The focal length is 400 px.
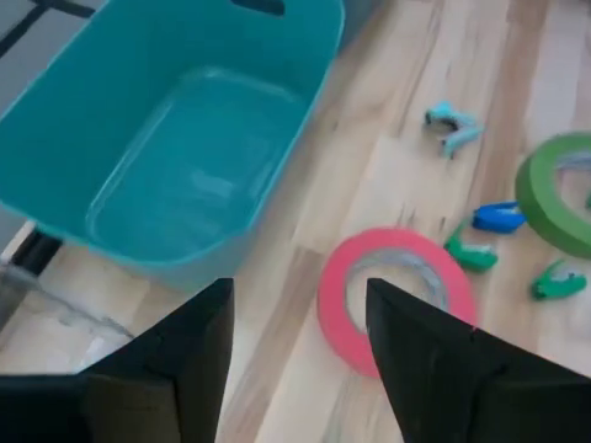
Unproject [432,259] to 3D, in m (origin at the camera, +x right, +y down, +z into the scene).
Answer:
(0.109, 0.030, 0.327)

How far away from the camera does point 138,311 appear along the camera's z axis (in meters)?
0.320

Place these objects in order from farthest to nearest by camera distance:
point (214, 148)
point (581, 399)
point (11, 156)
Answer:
point (214, 148), point (11, 156), point (581, 399)

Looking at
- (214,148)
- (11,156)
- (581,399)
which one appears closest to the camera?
(581,399)

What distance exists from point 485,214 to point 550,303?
8.7cm

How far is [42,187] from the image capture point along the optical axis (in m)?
0.292

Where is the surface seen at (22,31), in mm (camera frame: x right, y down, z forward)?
(-1180, -825, 1633)

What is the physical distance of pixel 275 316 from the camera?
1.063 ft

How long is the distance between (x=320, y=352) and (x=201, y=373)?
25.8 cm

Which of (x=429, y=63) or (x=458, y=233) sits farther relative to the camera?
(x=429, y=63)

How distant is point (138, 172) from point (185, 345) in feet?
1.131

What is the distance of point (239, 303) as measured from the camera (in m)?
0.327

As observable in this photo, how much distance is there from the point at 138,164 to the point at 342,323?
0.801 ft

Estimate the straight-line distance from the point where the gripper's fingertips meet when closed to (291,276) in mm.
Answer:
232

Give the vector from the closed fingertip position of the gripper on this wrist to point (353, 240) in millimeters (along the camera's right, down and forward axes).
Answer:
(45, -4, 221)

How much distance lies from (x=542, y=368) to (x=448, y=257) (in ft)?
0.913

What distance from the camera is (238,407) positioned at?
0.292 m

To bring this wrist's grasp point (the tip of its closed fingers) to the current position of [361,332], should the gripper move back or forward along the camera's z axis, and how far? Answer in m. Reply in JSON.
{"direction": "forward", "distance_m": 0.188}

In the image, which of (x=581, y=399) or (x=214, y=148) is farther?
(x=214, y=148)

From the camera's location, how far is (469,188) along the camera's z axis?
38.7 centimetres

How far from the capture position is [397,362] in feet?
0.290

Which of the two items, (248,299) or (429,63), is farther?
(429,63)

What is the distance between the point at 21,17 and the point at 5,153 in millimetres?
1928

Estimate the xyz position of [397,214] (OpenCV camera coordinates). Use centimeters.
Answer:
(9.2, -0.6, 37.2)

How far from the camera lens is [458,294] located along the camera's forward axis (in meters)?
0.315

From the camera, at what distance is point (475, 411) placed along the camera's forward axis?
0.062 m

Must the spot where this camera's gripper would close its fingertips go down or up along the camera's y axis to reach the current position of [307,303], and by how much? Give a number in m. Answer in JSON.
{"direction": "down", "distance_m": 0.047}
